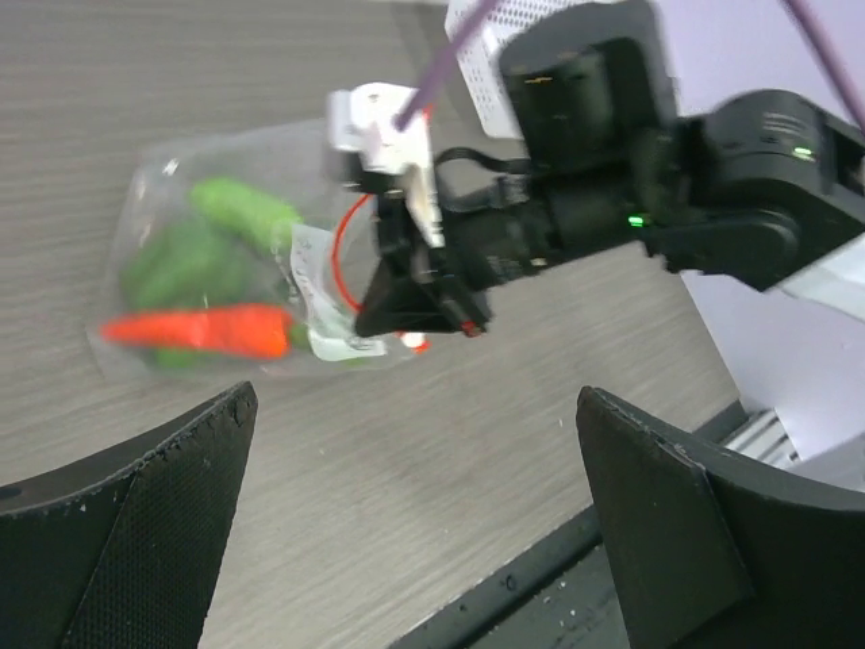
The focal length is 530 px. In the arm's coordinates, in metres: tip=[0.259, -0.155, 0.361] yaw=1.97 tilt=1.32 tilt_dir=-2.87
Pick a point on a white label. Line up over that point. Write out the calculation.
White label: pixel (334, 344)
Going straight down, the gripper lands at: (239, 500)
Gap right in the image: about 0.037 m
Gap up in the image: about 0.103 m
Image right, in the arm's axes = (cos(yaw), sin(yaw)) = (cos(1.97), sin(1.97)) = (-0.389, 0.921)
Image up, in the arm's axes = (-sin(yaw), cos(yaw)) = (-0.921, -0.389)
Move = gap right * image right + gap up * image up = 0.037 * (-0.389, 0.921) + 0.103 * (-0.921, -0.389) = (-0.109, -0.006) m
Goal = tip + move = (0.259, -0.155) + (-0.109, -0.006) = (0.150, -0.161) m
Distance to move = sqrt((-0.109)^2 + (-0.006)^2) = 0.109 m
Lined up before the move (within 0.02 m)? 0.109 >= 0.02, so no
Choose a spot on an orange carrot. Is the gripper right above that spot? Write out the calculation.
Orange carrot: pixel (179, 327)
Going straight down, the gripper lands at: (239, 500)
Gap right in the image: about -0.069 m
Gap up in the image: about 0.130 m
Image right, in the arm's axes = (cos(yaw), sin(yaw)) = (cos(1.97), sin(1.97)) = (-0.389, 0.921)
Image up, in the arm's axes = (-sin(yaw), cos(yaw)) = (-0.921, -0.389)
Move = gap right * image right + gap up * image up = -0.069 * (-0.389, 0.921) + 0.130 * (-0.921, -0.389) = (-0.093, -0.114) m
Goal = tip + move = (0.259, -0.155) + (-0.093, -0.114) = (0.166, -0.269) m
Distance to move = sqrt((-0.093)^2 + (-0.114)^2) = 0.147 m
Lined up (within 0.02 m)? 0.147 >= 0.02, so no
